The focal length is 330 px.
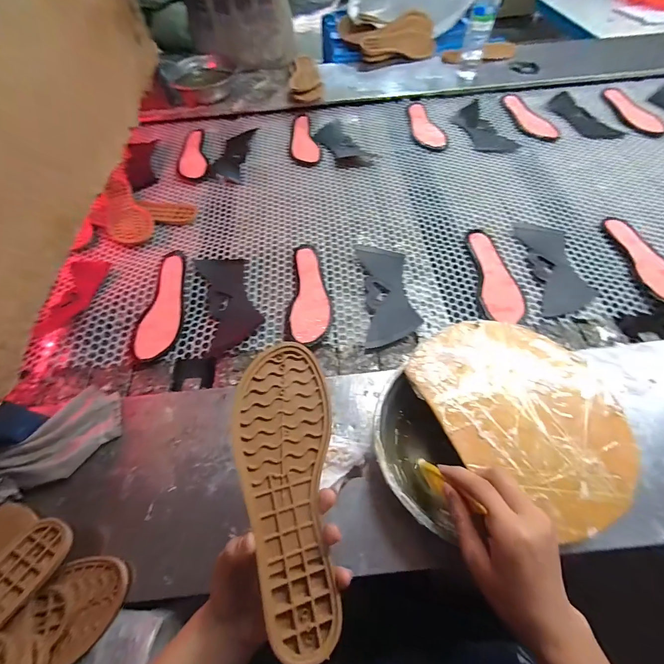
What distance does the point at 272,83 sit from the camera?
0.990 meters

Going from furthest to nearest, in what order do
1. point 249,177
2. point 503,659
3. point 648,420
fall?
point 249,177 > point 648,420 > point 503,659

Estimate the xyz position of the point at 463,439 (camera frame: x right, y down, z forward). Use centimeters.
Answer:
(14.2, 11.5, 36.1)

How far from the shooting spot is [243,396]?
300mm

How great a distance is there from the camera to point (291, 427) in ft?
0.985

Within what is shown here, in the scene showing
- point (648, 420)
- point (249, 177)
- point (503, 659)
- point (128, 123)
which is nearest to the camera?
point (503, 659)

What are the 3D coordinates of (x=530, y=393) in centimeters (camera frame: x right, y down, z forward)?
(23.0, 7.1, 38.7)

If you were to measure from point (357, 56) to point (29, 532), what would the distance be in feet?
4.386

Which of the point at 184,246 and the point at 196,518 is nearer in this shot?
the point at 196,518

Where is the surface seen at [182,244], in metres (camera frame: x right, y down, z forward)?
(-0.304, -0.179, 0.680)

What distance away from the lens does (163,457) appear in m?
0.436

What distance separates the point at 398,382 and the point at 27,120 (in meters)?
0.548

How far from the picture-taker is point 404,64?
3.322 ft

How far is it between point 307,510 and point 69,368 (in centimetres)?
48.6

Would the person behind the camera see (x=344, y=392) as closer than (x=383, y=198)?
Yes

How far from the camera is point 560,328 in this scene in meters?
0.542

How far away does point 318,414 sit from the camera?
30.8 cm

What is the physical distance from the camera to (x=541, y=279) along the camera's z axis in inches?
23.37

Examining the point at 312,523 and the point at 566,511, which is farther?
the point at 566,511

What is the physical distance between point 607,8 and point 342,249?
1518 millimetres

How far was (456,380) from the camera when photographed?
0.400 meters

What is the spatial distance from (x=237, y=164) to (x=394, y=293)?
53.6cm

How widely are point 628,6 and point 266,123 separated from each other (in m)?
1.385
